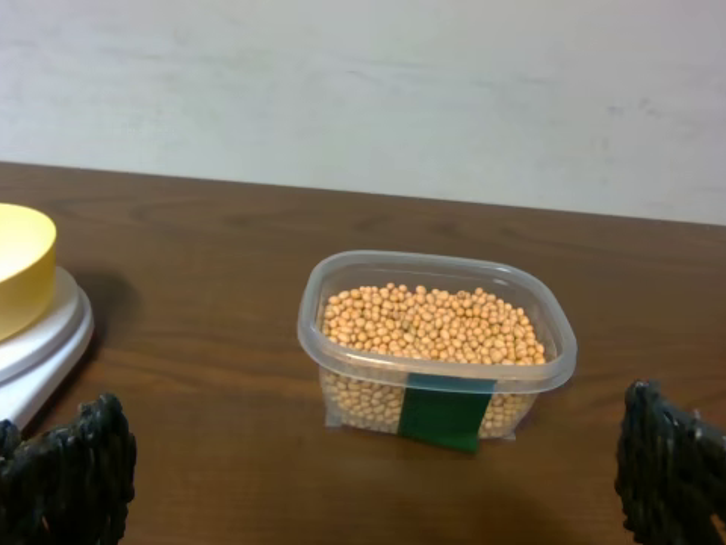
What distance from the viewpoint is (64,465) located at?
0.254 ft

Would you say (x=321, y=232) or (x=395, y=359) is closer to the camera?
(x=395, y=359)

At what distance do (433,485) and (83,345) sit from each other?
23.7cm

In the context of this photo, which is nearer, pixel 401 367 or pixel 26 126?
pixel 401 367

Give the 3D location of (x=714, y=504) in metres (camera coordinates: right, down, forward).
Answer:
(0.047, 0.031, 0.065)

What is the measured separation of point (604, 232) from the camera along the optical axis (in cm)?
57.2

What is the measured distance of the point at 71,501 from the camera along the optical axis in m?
0.079

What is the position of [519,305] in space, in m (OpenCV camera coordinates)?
(0.105, 0.022, 0.327)

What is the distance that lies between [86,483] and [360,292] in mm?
254

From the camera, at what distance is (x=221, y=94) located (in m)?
0.548

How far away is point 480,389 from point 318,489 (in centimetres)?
10.3

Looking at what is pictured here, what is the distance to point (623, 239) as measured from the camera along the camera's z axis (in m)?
0.559

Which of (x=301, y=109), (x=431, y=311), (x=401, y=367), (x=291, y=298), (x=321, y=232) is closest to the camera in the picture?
(x=401, y=367)

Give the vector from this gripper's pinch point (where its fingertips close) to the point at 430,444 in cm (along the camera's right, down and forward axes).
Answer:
(4.0, 6.9, 20.1)

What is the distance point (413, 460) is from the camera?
286 mm

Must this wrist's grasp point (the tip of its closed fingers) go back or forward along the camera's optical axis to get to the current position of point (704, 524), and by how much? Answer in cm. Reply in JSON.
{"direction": "back", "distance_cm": 2.8}

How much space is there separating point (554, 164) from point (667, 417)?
0.560 meters

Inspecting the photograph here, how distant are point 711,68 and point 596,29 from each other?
0.459 ft

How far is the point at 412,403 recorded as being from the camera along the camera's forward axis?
0.892ft

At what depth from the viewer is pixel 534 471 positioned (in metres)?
0.284

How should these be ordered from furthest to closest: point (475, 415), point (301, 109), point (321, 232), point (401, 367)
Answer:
point (301, 109)
point (321, 232)
point (475, 415)
point (401, 367)

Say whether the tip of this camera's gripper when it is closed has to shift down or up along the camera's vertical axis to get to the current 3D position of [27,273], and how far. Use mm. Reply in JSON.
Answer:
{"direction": "up", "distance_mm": 34}

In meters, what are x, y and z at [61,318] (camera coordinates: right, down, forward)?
(-0.191, 0.029, 0.310)

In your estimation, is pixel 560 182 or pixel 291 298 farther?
pixel 560 182

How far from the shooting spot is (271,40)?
1.700ft

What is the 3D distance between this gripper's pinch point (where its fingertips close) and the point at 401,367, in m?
0.157

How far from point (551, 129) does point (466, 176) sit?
0.357ft
